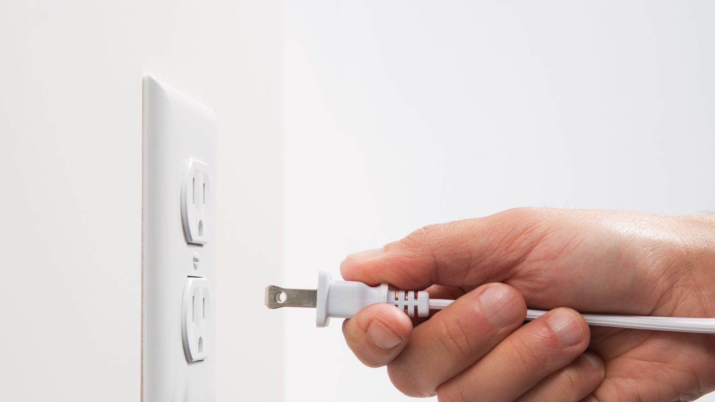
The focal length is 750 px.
| length (the plug prong pair) (cm) | 1.7 |
| range the plug prong pair at (290, 298) to the upper receptacle at (195, 201) (cm) | 4.6 |
| estimated depth of the upper receptacle at (195, 201) (cm) | 24.9 |
| the outlet cover plate depth value (cm) | 23.9 |
